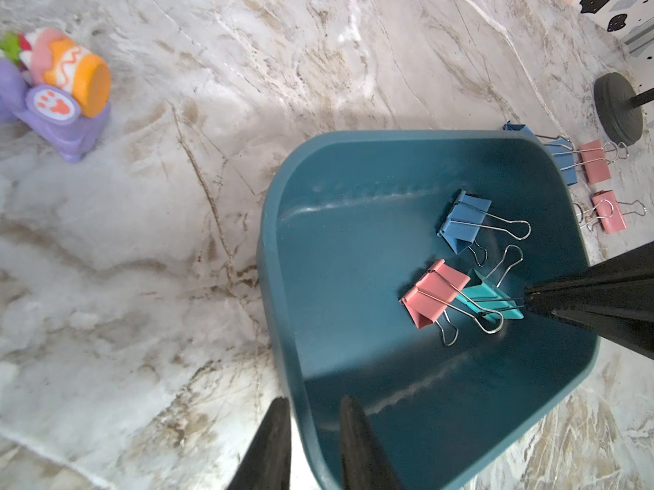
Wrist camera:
the camera and point (419, 156) less than 92 millimeters apart? Answer: No
Give me the depth of point (375, 285). In millimeters, please. Answer in a sentence. Answer: The range from the camera to point (375, 285) is 199 millimeters.
Given point (599, 268) and point (132, 352), return the one farther from the camera. Answer in a sentence. Answer: Comparing point (132, 352) and point (599, 268), the more distant object is point (599, 268).
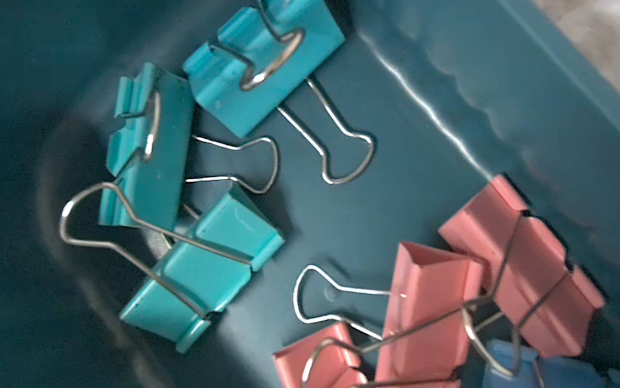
the camera and point (490, 144) less than 200 millimeters apart? Answer: Yes
Give me the depth of point (288, 50). In millimeters, please. Answer in a sentence. Answer: The range from the camera to point (288, 50) is 147 millimeters.
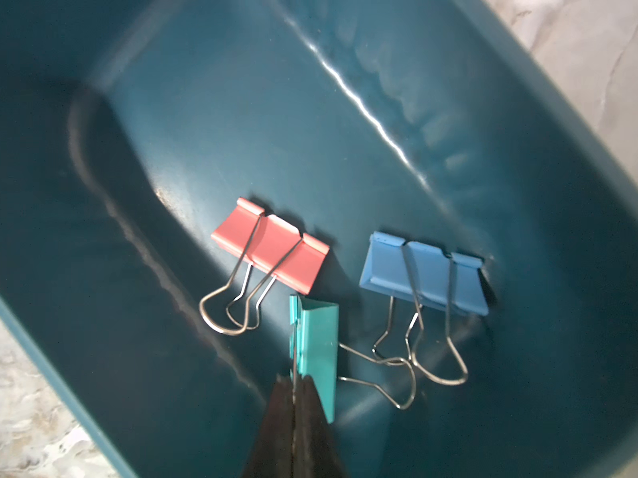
the camera and point (355, 18) less than 40 millimeters apart? Answer: No
Give me the depth of point (143, 297). In millimeters, please. Answer in a sentence. Answer: The range from the camera to point (143, 297) is 125 millimeters.
